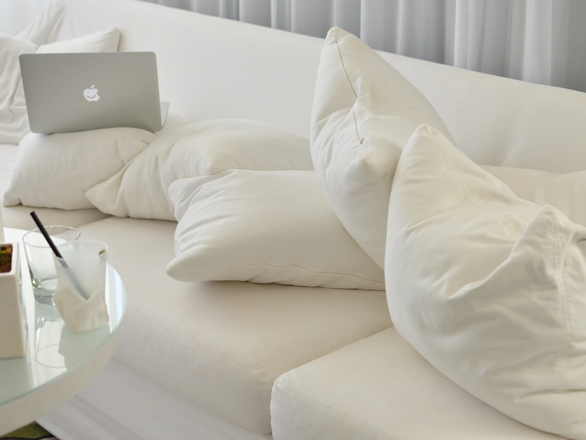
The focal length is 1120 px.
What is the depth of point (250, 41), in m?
2.823
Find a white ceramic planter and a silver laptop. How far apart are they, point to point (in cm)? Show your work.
White ceramic planter: at (6, 311), depth ≈ 163.1 cm
Silver laptop: at (91, 91), depth ≈ 257.5 cm
Gap across the image ≈ 40.6 cm
Depth gap = 257.5 - 163.1 = 94.4 cm
Total distance = √(gap across the image² + depth gap²) = √(40.6² + 94.4²) = 102.8 cm
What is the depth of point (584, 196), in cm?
195.5
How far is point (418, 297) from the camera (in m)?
1.737
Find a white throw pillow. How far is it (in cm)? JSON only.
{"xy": [361, 135], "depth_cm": 197.0}
